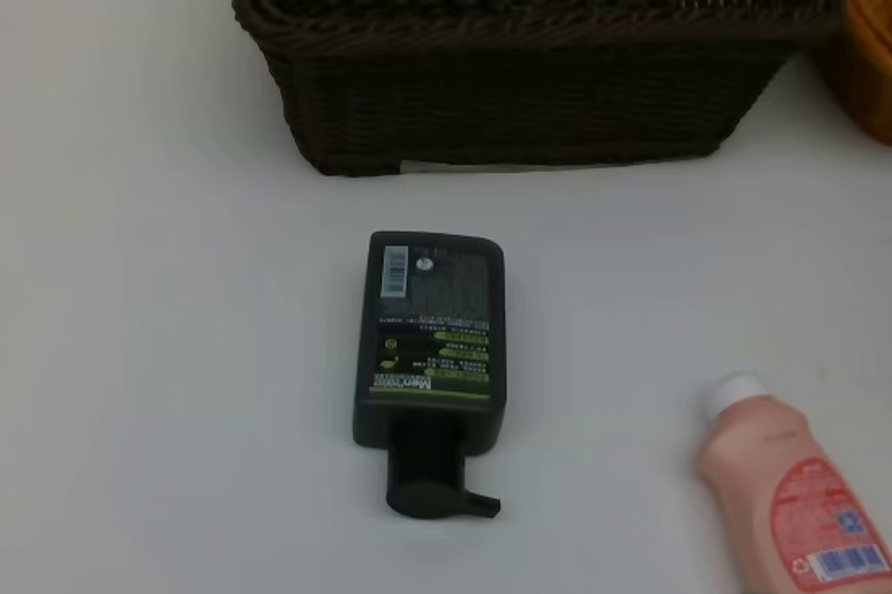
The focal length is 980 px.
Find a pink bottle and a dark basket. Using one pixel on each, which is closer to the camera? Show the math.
Pink bottle: at (807, 543), depth ≈ 37.7 cm
Dark basket: at (390, 84), depth ≈ 47.1 cm
Depths: 37.7 < 47.1
Closer to the camera: pink bottle
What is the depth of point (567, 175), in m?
0.54
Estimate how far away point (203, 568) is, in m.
0.39
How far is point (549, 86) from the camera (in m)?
0.48
